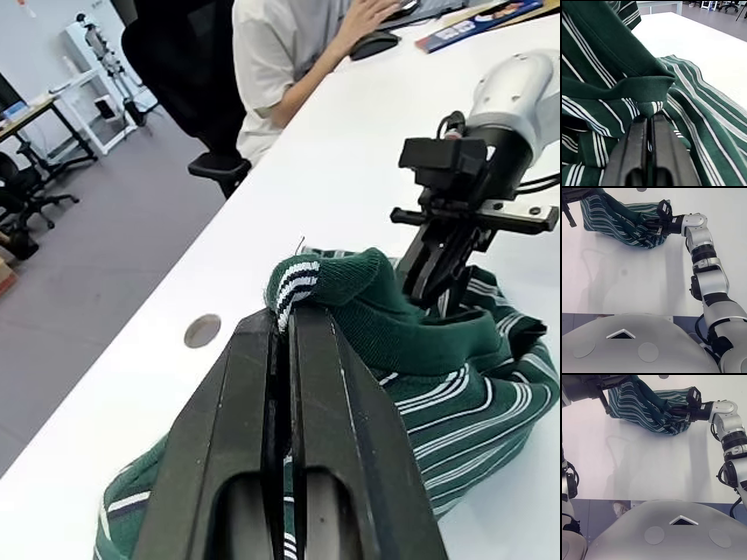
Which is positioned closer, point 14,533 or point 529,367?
point 529,367

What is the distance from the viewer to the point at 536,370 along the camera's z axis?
0.665 ft

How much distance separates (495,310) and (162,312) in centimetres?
38.1

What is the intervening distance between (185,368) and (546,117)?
38.7cm

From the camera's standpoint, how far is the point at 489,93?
0.932ft

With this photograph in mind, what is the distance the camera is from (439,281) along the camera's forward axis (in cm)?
24.7

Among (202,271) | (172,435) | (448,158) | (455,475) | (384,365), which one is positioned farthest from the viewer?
(202,271)

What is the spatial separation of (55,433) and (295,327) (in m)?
0.433

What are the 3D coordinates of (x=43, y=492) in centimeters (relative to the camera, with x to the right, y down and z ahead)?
(-24.1, 21.7, 33.7)

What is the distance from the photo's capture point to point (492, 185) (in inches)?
10.18

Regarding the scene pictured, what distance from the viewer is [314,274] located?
3.37 inches

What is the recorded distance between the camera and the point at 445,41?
2.304 feet

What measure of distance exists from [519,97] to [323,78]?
28.73 inches

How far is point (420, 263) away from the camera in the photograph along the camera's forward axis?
0.859ft

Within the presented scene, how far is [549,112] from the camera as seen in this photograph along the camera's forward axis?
26.8 cm

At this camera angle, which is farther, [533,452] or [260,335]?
[533,452]

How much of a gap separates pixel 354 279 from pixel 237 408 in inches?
1.90

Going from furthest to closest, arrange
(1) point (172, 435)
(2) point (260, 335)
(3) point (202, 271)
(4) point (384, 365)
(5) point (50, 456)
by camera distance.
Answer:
(3) point (202, 271), (5) point (50, 456), (4) point (384, 365), (2) point (260, 335), (1) point (172, 435)

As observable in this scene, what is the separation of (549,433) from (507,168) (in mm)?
182

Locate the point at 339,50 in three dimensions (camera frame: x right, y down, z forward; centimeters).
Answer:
(13.8, -54.4, 88.3)

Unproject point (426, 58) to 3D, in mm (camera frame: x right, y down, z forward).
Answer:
(285, -431, 734)

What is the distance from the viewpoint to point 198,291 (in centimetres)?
48.2

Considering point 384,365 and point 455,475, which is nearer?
point 384,365
